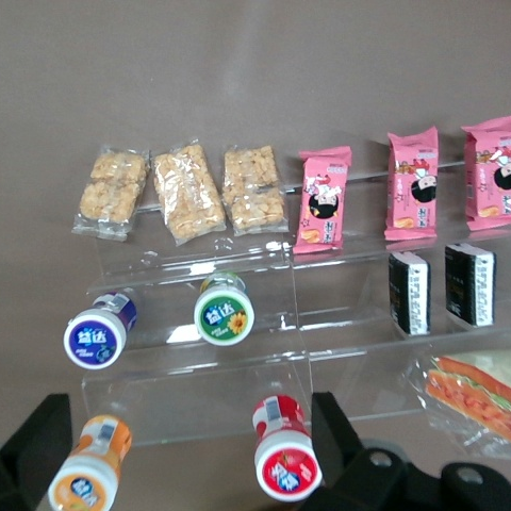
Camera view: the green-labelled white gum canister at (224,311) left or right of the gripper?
Easy: right.
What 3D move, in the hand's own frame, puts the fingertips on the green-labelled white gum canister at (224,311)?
Move 1.2 cm to the right, 2.6 cm down and 22.1 cm forward.
